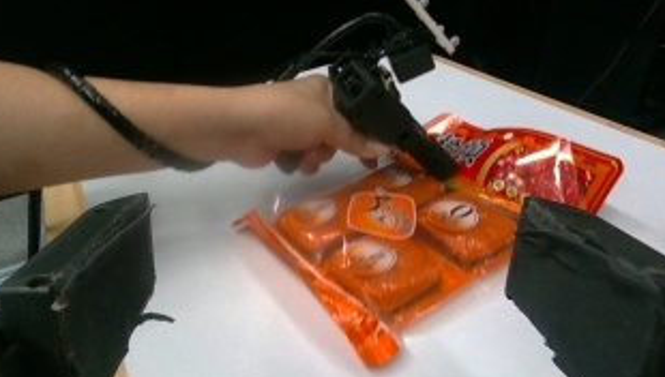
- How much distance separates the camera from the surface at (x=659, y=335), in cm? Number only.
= 7
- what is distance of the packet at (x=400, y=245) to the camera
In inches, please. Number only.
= 14
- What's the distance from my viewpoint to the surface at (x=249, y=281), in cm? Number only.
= 34
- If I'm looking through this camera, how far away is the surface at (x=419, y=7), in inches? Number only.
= 13
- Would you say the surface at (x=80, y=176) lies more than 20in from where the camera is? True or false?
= False.
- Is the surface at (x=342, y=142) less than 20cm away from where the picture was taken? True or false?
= False.
